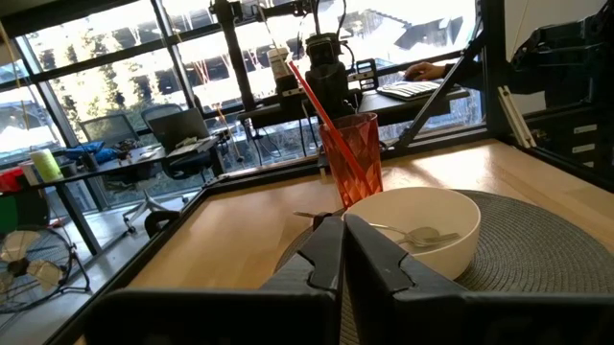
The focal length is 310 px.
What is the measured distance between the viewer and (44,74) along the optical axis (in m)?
3.242

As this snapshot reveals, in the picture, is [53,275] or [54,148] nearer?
[53,275]

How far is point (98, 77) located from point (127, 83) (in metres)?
0.308

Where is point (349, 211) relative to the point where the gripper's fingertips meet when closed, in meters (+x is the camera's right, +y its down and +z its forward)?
(0.040, 0.026, 0.282)

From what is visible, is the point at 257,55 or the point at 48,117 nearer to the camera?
the point at 257,55

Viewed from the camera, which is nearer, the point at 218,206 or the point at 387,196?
the point at 387,196

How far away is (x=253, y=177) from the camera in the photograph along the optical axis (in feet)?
2.646

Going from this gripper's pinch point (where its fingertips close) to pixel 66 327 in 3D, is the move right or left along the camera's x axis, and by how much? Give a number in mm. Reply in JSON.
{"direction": "left", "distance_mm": 325}

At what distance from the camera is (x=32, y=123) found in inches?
130.14

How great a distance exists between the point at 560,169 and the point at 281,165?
1.963ft

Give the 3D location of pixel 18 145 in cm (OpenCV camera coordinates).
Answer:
(-312.2, -32.6, 329.8)

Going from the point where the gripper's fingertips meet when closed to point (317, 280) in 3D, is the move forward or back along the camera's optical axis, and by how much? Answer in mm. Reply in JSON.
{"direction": "back", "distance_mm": 48}

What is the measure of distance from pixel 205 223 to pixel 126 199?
343.7cm

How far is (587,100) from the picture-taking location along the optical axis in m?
0.681

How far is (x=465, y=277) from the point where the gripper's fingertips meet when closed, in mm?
277

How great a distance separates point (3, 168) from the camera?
10.628 ft

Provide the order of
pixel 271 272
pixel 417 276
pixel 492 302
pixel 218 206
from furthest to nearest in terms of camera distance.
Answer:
1. pixel 218 206
2. pixel 271 272
3. pixel 417 276
4. pixel 492 302

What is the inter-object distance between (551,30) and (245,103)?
36.78 inches

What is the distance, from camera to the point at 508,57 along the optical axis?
639 millimetres

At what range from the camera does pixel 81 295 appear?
2068 millimetres

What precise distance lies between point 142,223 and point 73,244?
0.681 meters

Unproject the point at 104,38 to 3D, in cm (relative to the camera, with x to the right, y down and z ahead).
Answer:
(-207.8, -138.1, 310.3)

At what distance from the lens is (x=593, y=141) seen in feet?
2.185

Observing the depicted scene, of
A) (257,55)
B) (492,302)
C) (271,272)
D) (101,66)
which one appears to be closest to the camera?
(492,302)

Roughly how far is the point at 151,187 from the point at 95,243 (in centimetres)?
86.3

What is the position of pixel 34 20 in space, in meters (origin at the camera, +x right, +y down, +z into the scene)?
(-2.749, -1.545, 3.072)

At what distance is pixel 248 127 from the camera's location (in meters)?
1.220
